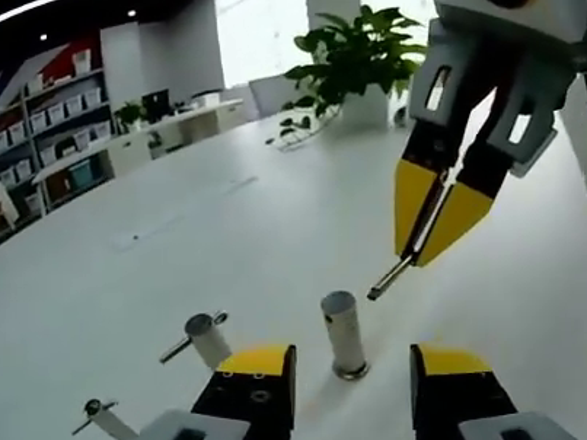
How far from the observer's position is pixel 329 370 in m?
0.197

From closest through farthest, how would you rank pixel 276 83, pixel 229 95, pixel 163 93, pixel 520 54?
1. pixel 520 54
2. pixel 276 83
3. pixel 163 93
4. pixel 229 95

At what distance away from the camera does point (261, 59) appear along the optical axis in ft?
11.426

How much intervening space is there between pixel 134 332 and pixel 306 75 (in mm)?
703

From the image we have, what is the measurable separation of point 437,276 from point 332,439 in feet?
0.569

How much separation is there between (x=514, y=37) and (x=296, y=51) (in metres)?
3.473

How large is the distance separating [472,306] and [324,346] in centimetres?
12.4

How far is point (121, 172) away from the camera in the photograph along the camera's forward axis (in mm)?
2463

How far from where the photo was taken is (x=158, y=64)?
4.645 meters

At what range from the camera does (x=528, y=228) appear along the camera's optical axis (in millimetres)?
280

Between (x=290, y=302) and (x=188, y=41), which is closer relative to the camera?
(x=290, y=302)

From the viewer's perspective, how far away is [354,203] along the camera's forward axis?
0.423 meters

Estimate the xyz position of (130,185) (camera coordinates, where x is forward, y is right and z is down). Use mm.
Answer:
(778, -462, -90)

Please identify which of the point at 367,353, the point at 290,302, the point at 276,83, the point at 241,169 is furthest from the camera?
the point at 276,83

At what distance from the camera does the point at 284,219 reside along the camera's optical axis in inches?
16.41

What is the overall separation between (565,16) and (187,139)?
4064mm

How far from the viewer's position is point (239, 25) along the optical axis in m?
3.506

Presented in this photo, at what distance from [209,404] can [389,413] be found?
137 mm

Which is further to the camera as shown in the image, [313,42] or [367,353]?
[313,42]

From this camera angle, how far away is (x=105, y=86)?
396.1 centimetres

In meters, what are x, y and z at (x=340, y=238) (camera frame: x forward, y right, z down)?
(0.349, 0.053, 0.021)

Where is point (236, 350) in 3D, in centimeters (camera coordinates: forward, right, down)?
(23.1, -4.9, 10.4)

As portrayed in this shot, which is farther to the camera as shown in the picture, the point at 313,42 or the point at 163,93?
the point at 163,93
